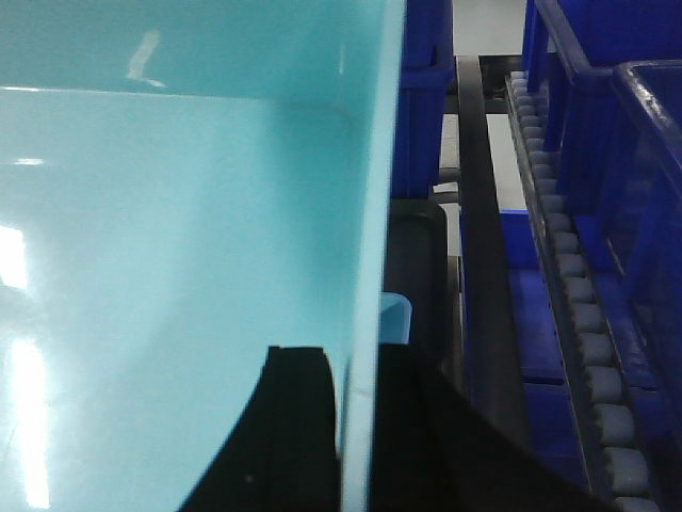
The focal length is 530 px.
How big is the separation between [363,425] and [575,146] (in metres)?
0.55

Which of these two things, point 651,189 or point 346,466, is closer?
point 346,466

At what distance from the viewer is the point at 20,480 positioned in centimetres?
17.5

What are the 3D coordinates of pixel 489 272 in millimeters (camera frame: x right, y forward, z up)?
(138, 485, -31)

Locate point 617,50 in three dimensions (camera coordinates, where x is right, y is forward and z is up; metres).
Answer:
(0.400, 0.763, 0.271)

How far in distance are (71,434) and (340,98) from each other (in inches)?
6.45

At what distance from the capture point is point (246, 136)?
0.734ft

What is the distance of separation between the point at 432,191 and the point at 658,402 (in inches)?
12.29

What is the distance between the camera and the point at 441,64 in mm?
540

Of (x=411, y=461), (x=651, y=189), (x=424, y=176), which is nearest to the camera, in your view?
(x=411, y=461)

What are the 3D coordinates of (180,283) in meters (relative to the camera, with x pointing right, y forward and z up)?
(-0.062, 0.205, -0.017)

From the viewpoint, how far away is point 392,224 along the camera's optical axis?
1.980 ft

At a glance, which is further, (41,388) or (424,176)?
(424,176)

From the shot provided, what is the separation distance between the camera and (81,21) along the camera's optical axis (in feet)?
0.70

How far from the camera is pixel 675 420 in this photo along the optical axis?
385mm

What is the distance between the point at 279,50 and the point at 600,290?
41.0 centimetres

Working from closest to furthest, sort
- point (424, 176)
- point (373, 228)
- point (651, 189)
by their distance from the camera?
point (373, 228), point (651, 189), point (424, 176)

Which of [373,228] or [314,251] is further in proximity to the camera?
[314,251]

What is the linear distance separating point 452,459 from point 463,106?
0.74 metres

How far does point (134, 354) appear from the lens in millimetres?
195

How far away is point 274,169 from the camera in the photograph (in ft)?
0.72

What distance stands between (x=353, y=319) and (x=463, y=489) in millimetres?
39

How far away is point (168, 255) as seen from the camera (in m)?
0.21
